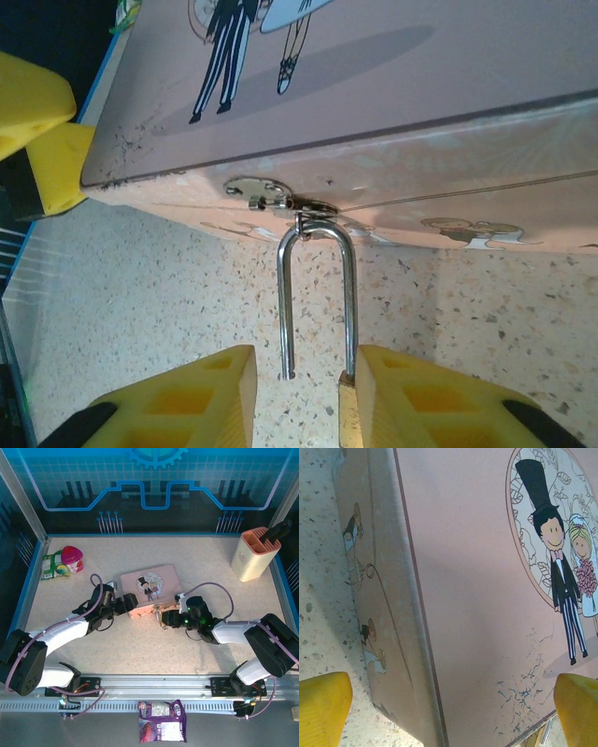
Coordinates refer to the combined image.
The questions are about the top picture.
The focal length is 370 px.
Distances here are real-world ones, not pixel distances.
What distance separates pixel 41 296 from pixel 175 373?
1.459 ft

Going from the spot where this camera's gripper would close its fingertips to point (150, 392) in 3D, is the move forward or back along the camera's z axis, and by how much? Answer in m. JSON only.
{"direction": "back", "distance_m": 0.025}

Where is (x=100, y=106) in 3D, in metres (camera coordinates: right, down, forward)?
(-0.275, -0.167, 0.499)

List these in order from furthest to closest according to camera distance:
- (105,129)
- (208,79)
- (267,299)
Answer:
(267,299), (105,129), (208,79)

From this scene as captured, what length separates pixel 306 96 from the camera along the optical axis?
0.268 ft

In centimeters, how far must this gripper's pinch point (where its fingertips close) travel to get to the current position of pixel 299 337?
7.7

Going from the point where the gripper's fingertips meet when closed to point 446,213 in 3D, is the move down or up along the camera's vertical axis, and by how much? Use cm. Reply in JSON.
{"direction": "up", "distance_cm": 3.8}

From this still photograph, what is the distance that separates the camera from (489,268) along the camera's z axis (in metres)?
0.126

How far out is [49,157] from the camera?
20.6 cm

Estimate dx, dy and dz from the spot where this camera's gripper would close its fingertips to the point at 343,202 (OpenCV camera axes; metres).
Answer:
(0.010, -0.041, 0.008)

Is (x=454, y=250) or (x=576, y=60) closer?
(x=576, y=60)

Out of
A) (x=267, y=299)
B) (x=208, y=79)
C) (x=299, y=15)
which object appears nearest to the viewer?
(x=299, y=15)

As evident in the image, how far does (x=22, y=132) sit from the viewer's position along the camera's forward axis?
0.402 feet

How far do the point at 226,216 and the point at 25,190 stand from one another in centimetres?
14.0

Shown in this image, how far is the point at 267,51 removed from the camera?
0.322ft

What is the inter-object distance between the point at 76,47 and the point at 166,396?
0.682m

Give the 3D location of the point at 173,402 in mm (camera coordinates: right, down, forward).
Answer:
(-26, 35, 73)

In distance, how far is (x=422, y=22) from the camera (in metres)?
0.066

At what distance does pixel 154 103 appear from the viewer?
0.138 metres

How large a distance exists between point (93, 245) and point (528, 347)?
377 mm

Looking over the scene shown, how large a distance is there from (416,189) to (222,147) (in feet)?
0.167

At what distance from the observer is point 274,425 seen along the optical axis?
163 mm

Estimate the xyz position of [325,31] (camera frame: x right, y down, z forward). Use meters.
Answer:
(0.006, -0.045, 0.084)

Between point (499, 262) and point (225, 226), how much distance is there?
0.111 m

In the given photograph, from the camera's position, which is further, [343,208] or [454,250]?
[454,250]

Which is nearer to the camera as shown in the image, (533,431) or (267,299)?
(533,431)

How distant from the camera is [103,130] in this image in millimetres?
168
